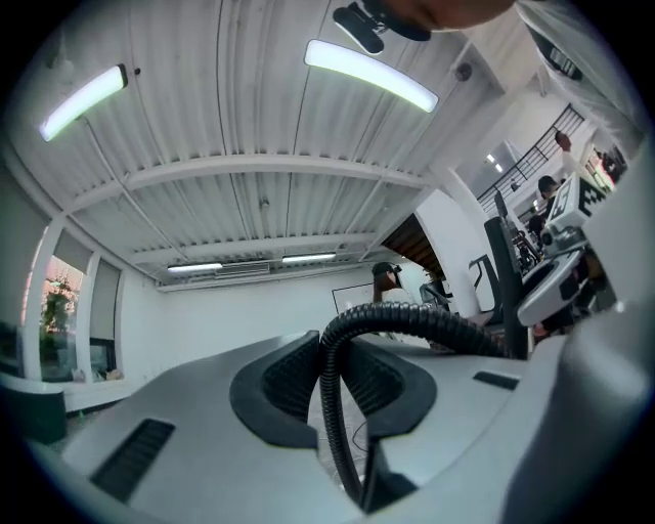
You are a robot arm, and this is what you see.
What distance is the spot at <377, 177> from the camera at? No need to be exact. 1.82 m
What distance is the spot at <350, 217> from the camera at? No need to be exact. 2.86 m
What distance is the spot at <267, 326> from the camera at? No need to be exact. 3.50 m
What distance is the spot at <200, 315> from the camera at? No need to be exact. 3.06 m
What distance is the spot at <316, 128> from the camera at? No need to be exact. 1.28 m
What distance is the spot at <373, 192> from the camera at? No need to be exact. 2.02 m
